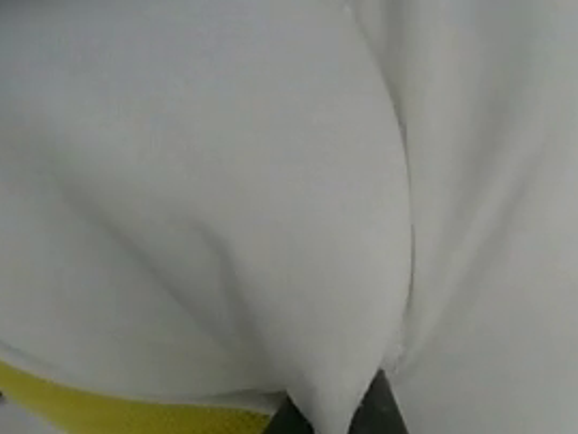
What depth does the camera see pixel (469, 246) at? 0.20m
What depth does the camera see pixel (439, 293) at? 0.20m
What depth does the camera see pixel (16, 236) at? 0.18m
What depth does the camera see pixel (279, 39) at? 0.20m
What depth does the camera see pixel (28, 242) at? 0.18m
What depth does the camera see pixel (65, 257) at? 0.18m
